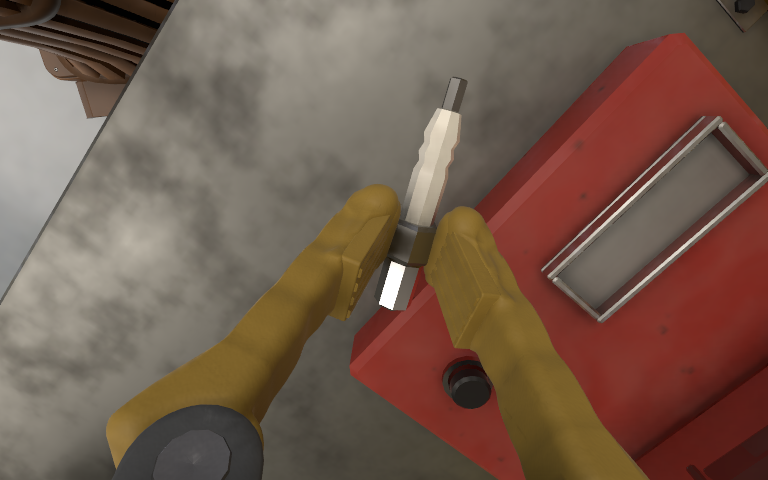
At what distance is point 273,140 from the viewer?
25.0 centimetres

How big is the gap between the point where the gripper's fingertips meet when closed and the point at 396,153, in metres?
0.13

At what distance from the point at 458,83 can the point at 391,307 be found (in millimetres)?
77

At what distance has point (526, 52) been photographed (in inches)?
9.13

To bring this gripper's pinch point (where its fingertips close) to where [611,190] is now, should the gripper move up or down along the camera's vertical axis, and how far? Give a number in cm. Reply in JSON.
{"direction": "up", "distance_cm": 2.4}

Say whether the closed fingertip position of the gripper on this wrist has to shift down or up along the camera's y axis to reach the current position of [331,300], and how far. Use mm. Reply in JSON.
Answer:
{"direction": "down", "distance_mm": 19}

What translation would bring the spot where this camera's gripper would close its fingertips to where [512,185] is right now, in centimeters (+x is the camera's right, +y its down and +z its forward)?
(6.4, -2.9, 8.9)

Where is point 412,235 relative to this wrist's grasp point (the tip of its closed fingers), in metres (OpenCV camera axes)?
(-0.001, 0.001, -0.009)

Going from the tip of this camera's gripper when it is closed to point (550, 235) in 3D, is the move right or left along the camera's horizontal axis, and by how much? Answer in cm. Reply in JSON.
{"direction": "right", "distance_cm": 8.2}

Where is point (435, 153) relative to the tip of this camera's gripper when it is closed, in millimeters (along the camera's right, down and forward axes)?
(6, -24, -14)

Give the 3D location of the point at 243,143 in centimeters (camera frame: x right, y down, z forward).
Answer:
(-9.1, -6.3, 25.1)

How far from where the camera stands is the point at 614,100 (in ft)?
0.64

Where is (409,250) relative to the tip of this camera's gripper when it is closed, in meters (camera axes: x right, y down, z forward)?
(-0.002, 0.006, -0.008)

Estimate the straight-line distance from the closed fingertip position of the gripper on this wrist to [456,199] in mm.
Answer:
133

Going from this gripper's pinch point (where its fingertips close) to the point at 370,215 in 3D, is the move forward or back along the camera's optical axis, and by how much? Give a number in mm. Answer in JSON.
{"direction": "back", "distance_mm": 21}

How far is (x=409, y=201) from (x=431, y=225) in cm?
1.2

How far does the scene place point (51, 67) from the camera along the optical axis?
0.87m

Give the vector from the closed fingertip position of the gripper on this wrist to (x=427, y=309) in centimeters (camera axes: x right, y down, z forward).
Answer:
(1.6, 4.4, 9.5)

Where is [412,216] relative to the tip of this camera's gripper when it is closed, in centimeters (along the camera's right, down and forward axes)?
(-0.1, -0.5, -0.7)
